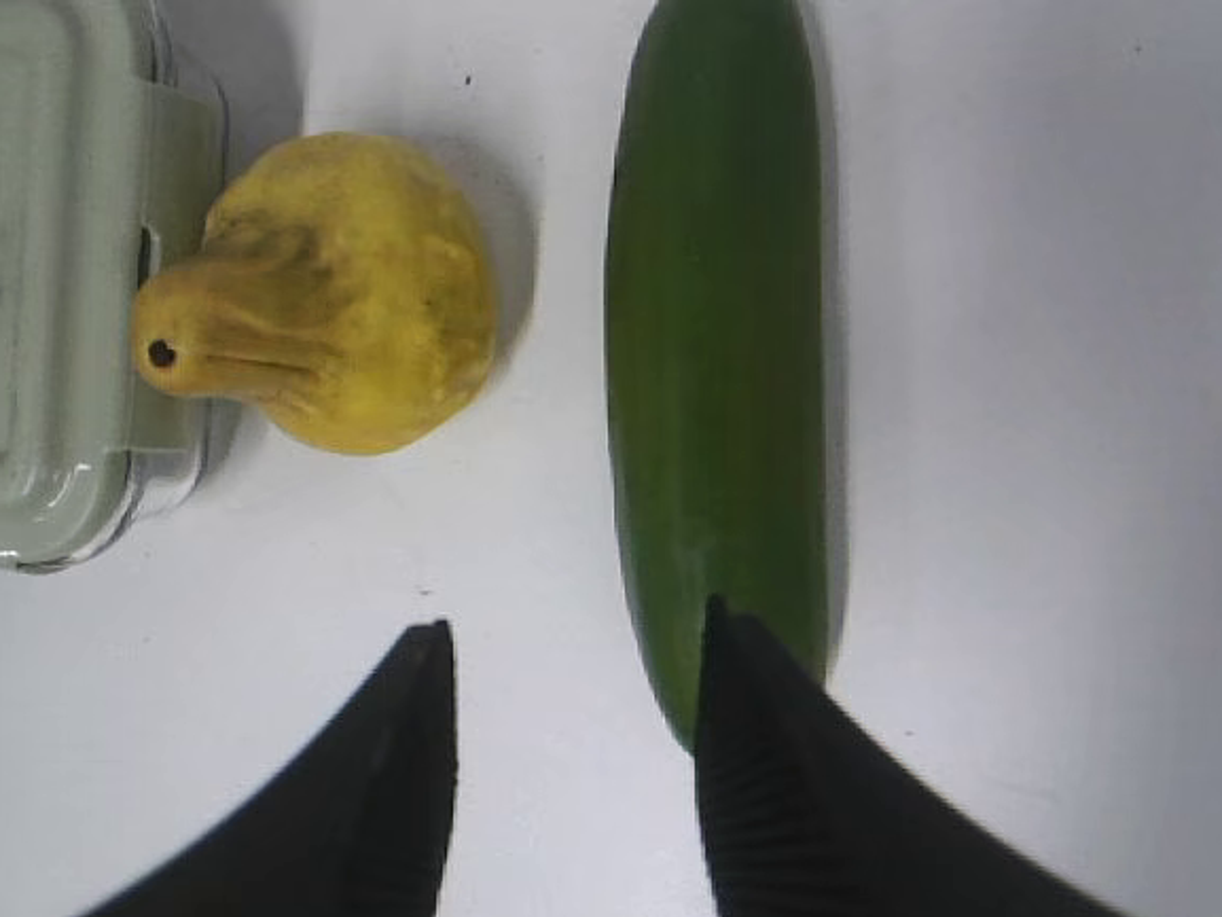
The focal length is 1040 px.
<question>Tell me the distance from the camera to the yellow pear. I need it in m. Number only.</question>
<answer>0.214</answer>
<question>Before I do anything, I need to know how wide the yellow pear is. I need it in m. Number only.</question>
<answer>0.066</answer>
